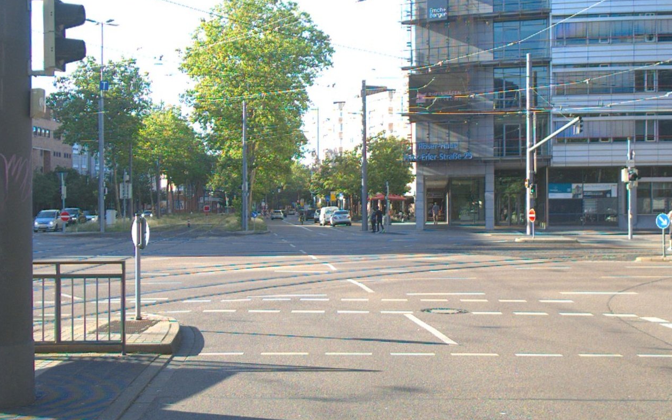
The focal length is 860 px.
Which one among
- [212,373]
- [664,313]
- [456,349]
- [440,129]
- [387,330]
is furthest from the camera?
[440,129]

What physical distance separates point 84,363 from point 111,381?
1120 millimetres

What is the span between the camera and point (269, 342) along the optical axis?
33.3 feet

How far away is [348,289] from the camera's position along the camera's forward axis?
1696 cm

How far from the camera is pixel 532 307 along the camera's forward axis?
14.2 meters

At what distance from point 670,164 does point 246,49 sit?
3329 cm

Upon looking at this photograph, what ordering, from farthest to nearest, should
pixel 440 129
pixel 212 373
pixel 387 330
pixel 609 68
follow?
1. pixel 440 129
2. pixel 609 68
3. pixel 387 330
4. pixel 212 373

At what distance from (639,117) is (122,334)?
2154 inches

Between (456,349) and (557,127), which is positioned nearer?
(456,349)

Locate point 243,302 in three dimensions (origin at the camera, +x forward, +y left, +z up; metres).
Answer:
(14.92, 1.60, -1.53)

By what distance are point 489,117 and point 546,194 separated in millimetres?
6730

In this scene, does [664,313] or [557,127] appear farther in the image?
[557,127]

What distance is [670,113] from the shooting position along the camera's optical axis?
59.1 m

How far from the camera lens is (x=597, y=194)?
61.6m

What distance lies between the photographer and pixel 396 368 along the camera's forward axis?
8589 mm

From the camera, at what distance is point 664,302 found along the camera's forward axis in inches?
598

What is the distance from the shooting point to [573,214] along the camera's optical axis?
6194cm

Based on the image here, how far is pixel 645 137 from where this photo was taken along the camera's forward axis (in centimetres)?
5919

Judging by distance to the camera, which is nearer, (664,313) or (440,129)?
(664,313)

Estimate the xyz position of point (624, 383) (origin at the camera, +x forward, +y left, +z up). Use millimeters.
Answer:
(7933, -2643, -1517)

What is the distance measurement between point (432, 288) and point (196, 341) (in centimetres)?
778

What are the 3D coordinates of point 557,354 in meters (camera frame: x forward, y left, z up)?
(9.58, -2.46, -1.52)

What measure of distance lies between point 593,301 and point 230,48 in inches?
2119
